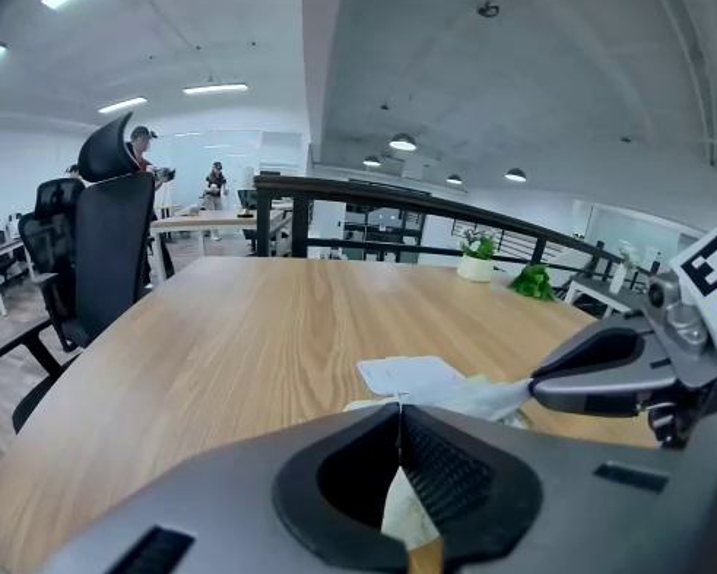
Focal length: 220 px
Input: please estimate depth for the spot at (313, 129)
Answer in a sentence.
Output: The range from the camera to the spot at (313, 129) is 3482 millimeters.
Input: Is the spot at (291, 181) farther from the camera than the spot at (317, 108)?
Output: no
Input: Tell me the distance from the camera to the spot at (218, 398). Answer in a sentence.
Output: From where the picture was taken, the spot at (218, 398) is about 207 millimeters away.
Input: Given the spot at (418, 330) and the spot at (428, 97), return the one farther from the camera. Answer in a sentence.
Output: From the camera's viewpoint, the farther of the spot at (418, 330) and the spot at (428, 97) is the spot at (428, 97).
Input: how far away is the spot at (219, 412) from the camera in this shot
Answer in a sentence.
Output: The camera sees the spot at (219, 412) at a depth of 190 millimeters.
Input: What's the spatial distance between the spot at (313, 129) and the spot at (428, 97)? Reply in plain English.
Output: Straight-line distance, the spot at (313, 129) to the spot at (428, 97): 2289 millimeters.
